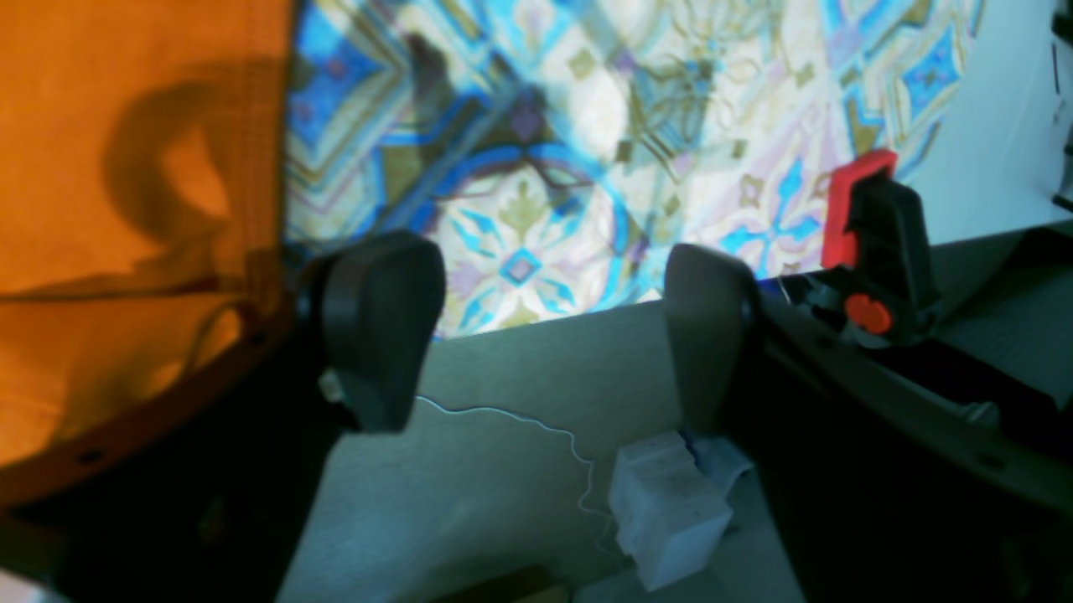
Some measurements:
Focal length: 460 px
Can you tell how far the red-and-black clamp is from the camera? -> 21.0 centimeters
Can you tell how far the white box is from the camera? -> 157.7 centimeters
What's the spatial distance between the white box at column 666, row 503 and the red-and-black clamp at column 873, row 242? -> 157.4 centimeters
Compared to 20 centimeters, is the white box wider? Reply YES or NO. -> YES
